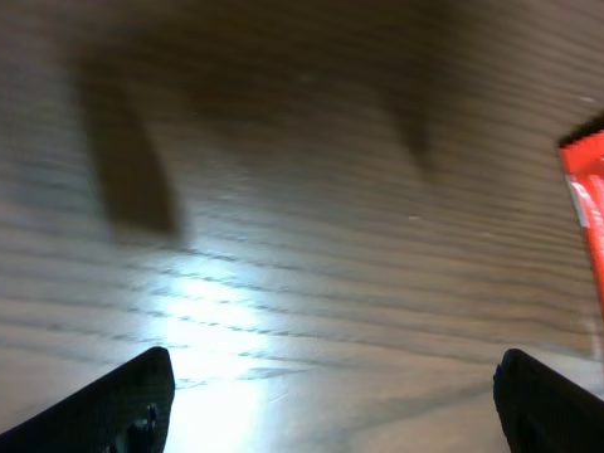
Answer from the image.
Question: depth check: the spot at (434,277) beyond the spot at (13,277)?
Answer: Yep

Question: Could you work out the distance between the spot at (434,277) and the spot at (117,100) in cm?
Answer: About 11.6 cm

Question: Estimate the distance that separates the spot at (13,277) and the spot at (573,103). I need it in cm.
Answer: About 18.4 cm

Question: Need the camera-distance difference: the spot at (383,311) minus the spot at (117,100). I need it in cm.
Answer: About 3.9 cm

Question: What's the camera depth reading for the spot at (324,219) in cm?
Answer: About 13.1 cm

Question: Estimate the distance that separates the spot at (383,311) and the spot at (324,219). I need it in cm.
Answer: About 4.4 cm

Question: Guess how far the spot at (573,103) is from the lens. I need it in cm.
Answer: About 13.5 cm

